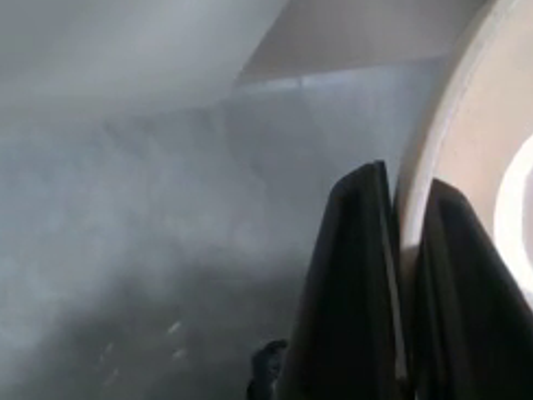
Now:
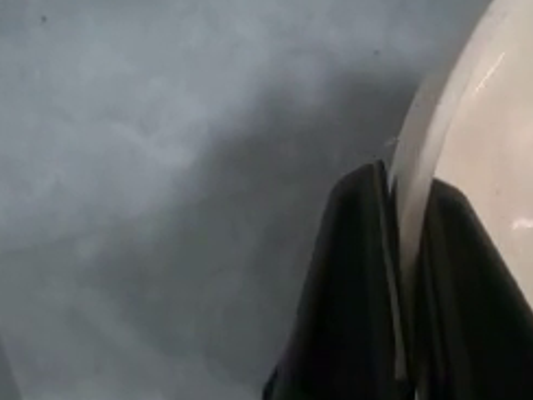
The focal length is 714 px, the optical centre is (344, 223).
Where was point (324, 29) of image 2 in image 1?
[175, 224]
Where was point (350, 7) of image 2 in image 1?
[199, 207]
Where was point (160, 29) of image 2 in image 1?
[19, 215]
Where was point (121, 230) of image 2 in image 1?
out of view
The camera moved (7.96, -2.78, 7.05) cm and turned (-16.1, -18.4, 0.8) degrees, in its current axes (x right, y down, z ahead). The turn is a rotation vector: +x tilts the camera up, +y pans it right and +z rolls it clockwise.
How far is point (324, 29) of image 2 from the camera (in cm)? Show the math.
In image 1: (175, 224)
Lens distortion: small
Corrected for the turn = (175, 224) rotated by (16.1, 18.4, -0.8) degrees = (406, 19)
Shift in x = 406 - 324 = 82 px
Pixels from centre = 406 - 344 = 62 px
Depth = (focal length × move right - pixels from centre × move ahead) / shift = (714 × 7.96 - 62 × 7.05) / 82 = (5683.44 - 437.1) / 82 = 5246.34 / 82 = 64.0 cm
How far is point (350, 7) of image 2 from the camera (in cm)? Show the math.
In image 1: (199, 207)
Lens distortion: small
Corrected for the turn = (199, 207) rotated by (16.1, 18.4, -0.8) degrees = (429, 0)
Shift in x = 429 - 350 = 79 px
Pixels from centre = 429 - 344 = 85 px
Depth = (focal length × move right - pixels from centre × move ahead) / shift = (714 × 7.96 - 85 × 7.05) / 79 = (5683.44 - 599.25) / 79 = 5084.19 / 79 = 64.4 cm
